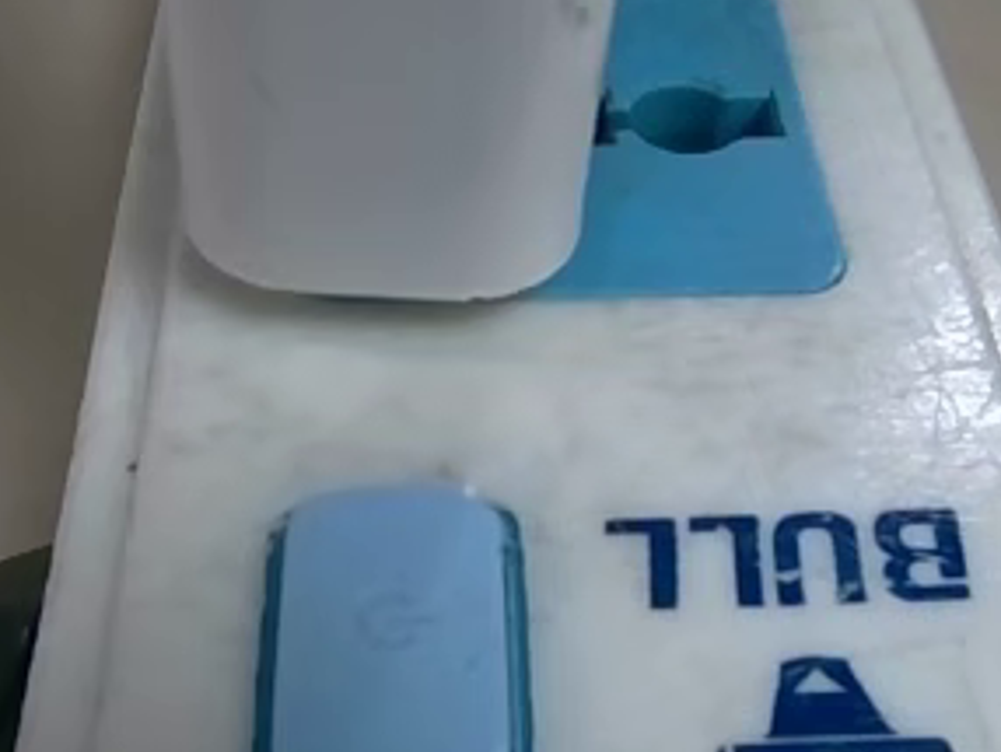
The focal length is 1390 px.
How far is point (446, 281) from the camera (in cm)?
7.9
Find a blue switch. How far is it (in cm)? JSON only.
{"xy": [393, 690], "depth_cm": 6.4}
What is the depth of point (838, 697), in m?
0.066
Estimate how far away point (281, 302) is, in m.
0.082
